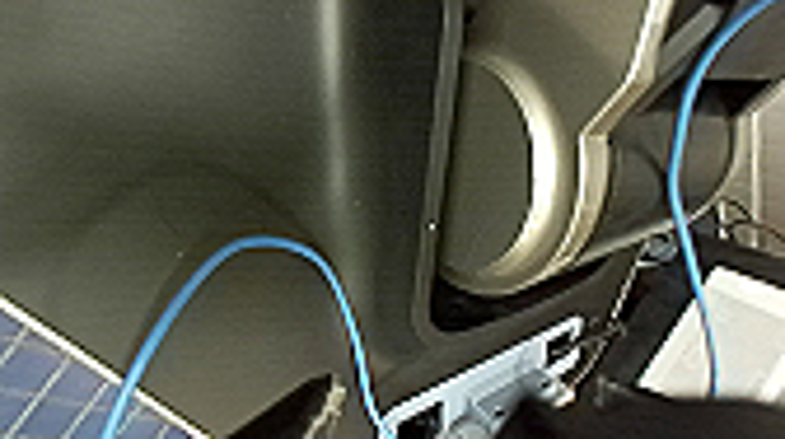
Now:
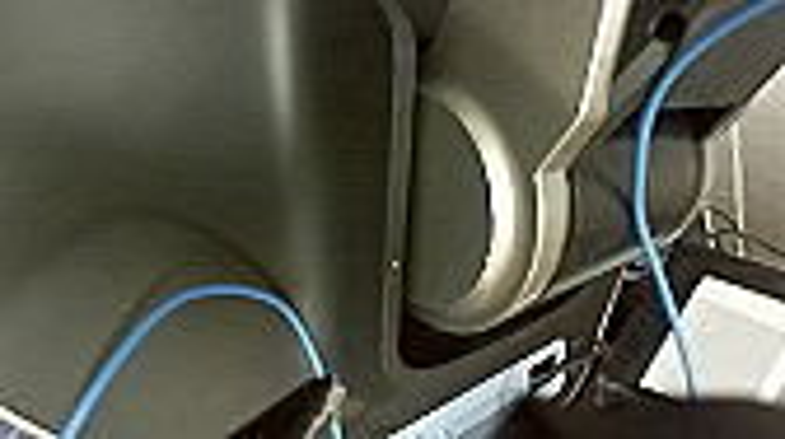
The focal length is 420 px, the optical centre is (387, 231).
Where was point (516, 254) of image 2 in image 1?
[555, 215]
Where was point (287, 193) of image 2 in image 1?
[329, 155]
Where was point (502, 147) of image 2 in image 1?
[547, 109]
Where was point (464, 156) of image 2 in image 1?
[507, 121]
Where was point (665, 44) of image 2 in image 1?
[719, 7]
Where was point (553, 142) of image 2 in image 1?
[600, 104]
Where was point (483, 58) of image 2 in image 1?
[531, 23]
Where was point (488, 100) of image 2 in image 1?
[534, 65]
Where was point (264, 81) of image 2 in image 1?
[312, 43]
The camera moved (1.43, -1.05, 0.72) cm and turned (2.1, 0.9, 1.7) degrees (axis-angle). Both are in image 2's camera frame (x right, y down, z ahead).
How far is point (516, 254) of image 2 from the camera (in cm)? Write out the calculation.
Same point in image 1: (555, 215)
Lens distortion: small
Without the rotation = (555, 215) rotated by (-2.1, -0.9, -1.7) degrees = (547, 226)
Shift in x = 547 - 516 = 31 px
Pixels from centre = 547 - 387 = 160 px
Depth = (focal length * move right - pixels from centre * move ahead) / shift = (420 * 1.43 - 160 * 0.72) / 31 = (600.6 - 115.2) / 31 = 485.4 / 31 = 15.7 cm
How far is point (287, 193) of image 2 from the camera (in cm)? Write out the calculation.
Same point in image 1: (329, 155)
Lens distortion: small
Without the rotation = (329, 155) rotated by (-2.1, -0.9, -1.7) degrees = (321, 172)
Shift in x = 321 - 287 = 34 px
Pixels from centre = 321 - 387 = -66 px
Depth = (focal length * move right - pixels from centre * move ahead) / shift = (420 * 1.43 - (-66) * 0.72) / 34 = (600.6 - (-47.52)) / 34 = 648.12 / 34 = 19.1 cm
